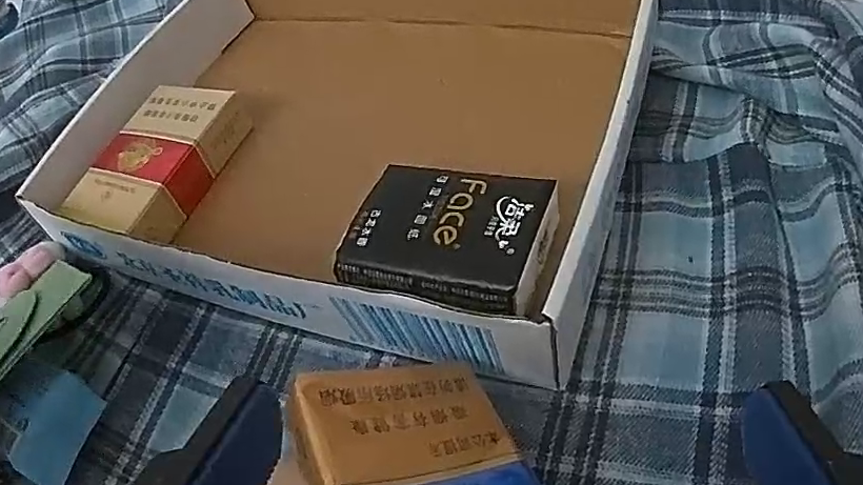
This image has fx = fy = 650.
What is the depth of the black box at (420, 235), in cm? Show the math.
True size ≈ 6.6 cm
Edges: (349, 228), (548, 250)
Apparent size = sqrt((548 - 349)^2 + (250 - 228)^2) = 200 px
Distance from the camera = focal length * true size / apparent size = 650 * 6.6 / 200 = 21.4 cm
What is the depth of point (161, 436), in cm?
19.0
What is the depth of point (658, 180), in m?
0.24
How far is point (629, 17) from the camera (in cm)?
28.8
